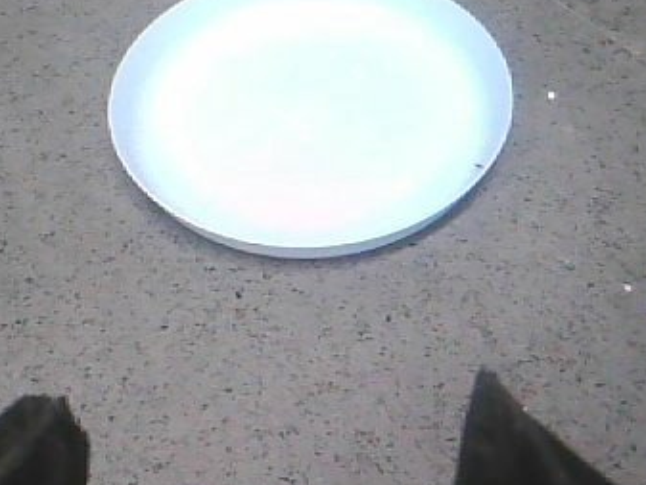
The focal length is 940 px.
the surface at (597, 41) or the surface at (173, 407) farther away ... The surface at (597, 41).
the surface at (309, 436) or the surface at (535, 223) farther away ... The surface at (535, 223).
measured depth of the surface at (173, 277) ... 389 millimetres.
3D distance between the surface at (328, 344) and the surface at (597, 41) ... 217 millimetres.
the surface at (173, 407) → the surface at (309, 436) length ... 53 millimetres.
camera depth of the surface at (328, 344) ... 368 millimetres.
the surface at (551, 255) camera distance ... 392 millimetres.
